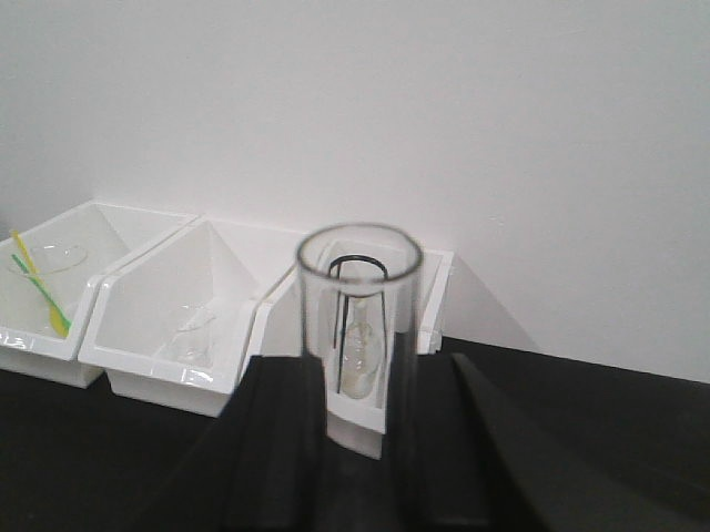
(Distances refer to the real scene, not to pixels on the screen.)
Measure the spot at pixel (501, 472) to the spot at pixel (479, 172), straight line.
53.0 centimetres.
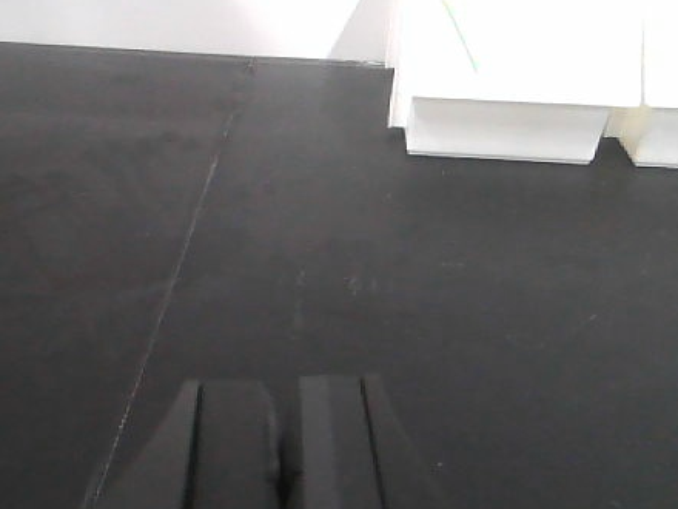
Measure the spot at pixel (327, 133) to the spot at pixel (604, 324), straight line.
26.1 centimetres.
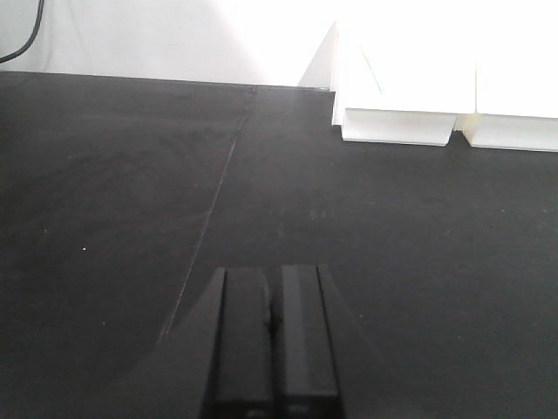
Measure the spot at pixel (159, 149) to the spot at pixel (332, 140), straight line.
21.6 centimetres.
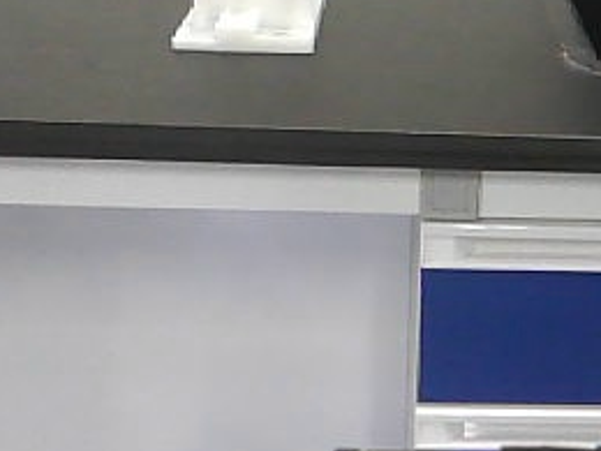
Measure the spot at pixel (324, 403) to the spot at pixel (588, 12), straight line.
49.5 centimetres.
